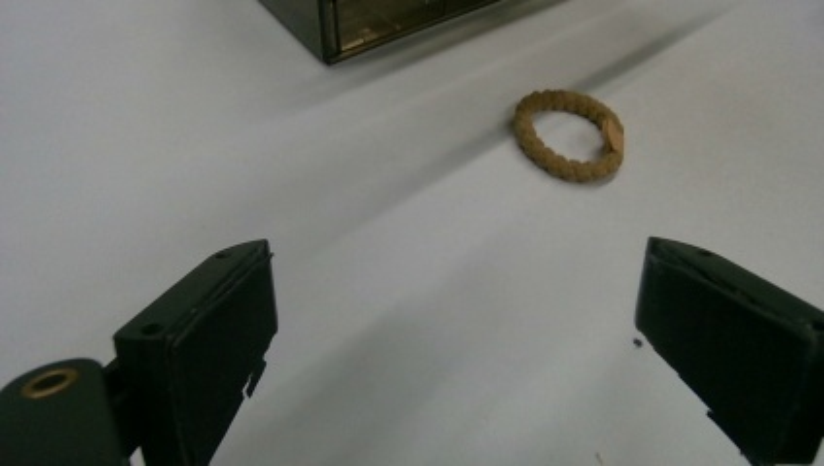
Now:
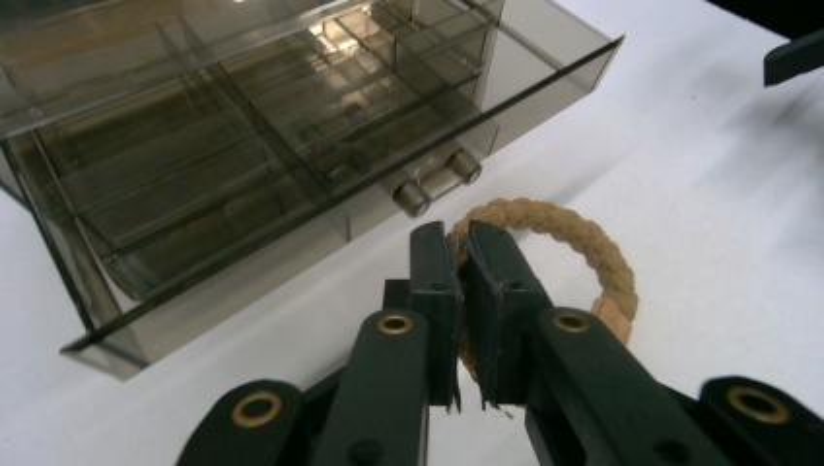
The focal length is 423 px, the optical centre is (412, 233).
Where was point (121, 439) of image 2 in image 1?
[334, 158]
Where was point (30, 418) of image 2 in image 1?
[246, 139]
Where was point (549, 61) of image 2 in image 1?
out of view
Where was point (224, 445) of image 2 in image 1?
on the gripper
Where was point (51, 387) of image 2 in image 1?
[258, 119]
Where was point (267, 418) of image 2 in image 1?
on the gripper
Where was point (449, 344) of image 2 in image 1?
on the gripper
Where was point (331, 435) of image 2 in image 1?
on the gripper
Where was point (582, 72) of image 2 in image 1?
out of view
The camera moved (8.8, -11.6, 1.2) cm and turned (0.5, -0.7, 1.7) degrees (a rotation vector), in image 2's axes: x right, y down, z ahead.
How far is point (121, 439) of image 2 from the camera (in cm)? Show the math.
Match in image 1: (334, 158)
Lens distortion: small
Without the rotation = (334, 158) rotated by (-0.5, 0.7, -1.7) degrees = (337, 164)
Parallax in y = 164 - 439 = -275 px
Pixels from centre = 164 - 233 = -69 px
Depth = (focal length · move down - pixels from centre · move ahead) / parallax = (423 · (-11.6) - (-69) · 1.2) / (-275) = (-4906.8 - (-82.8)) / (-275) = -4824 / (-275) = 17.5 cm
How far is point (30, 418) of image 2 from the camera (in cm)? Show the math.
Match in image 1: (246, 139)
Lens distortion: small
Without the rotation = (246, 139) rotated by (-0.5, 0.7, -1.7) degrees = (250, 148)
Parallax in y = 148 - 418 = -270 px
Pixels from centre = 148 - 233 = -85 px
Depth = (focal length · move down - pixels from centre · move ahead) / parallax = (423 · (-11.6) - (-85) · 1.2) / (-270) = (-4906.8 - (-102)) / (-270) = -4804.8 / (-270) = 17.8 cm
